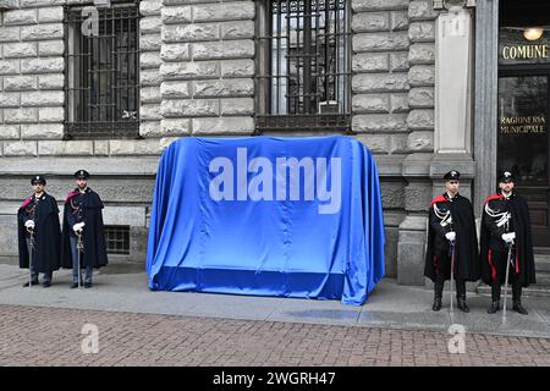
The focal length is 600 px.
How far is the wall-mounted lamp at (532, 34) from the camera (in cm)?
1093.0
